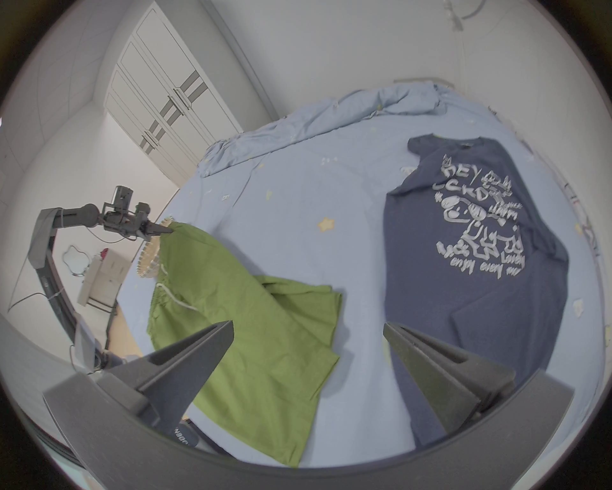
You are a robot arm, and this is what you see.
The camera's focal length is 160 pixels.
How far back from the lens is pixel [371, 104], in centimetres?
Around 50.3 cm.
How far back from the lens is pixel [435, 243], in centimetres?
Around 21.1 cm.
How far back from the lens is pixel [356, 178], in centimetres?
Around 35.7 cm.
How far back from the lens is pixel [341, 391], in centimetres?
Around 15.9 cm.
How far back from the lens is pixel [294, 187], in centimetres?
Around 42.6 cm.
